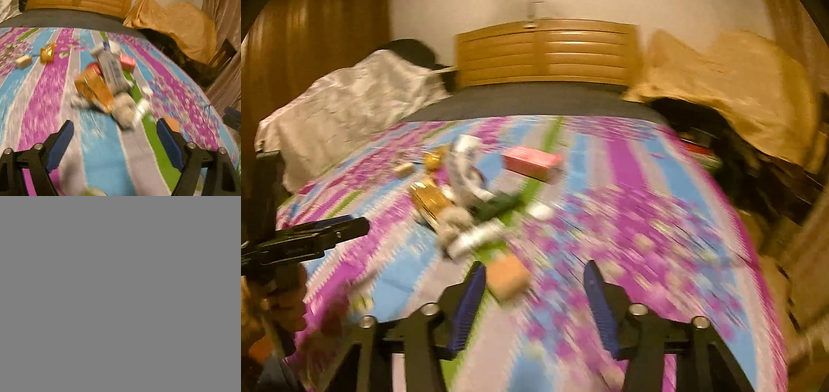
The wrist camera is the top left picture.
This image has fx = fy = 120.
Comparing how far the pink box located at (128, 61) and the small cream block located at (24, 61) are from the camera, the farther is the pink box.
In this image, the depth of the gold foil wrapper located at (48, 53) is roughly 311 mm.
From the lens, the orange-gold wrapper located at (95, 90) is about 224 mm away.
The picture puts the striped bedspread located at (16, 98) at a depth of 191 mm.
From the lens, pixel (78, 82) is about 212 mm away.
